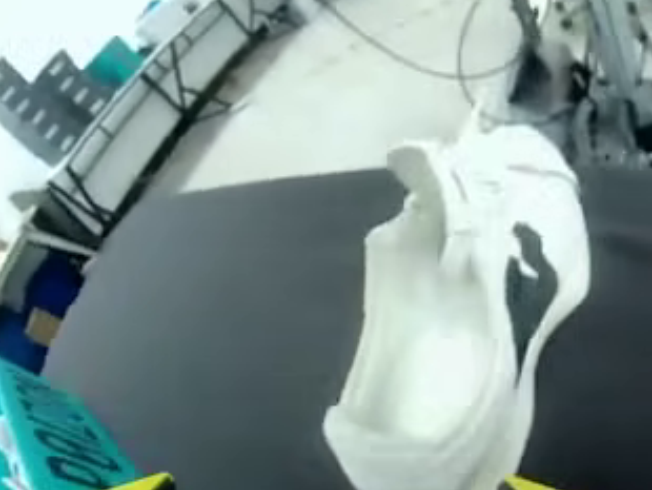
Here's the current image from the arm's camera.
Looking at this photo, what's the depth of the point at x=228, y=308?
roughly 47.3 centimeters

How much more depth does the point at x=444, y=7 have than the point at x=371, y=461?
roughly 223.6 centimeters

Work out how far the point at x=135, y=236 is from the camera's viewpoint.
roughly 76.4 centimeters

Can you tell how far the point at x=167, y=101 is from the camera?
roughly 318.6 centimeters

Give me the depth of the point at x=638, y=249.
roughly 25.9 centimeters

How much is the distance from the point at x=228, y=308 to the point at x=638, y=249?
roughly 39.7 centimeters

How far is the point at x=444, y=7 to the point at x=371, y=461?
roughly 283.0 centimeters

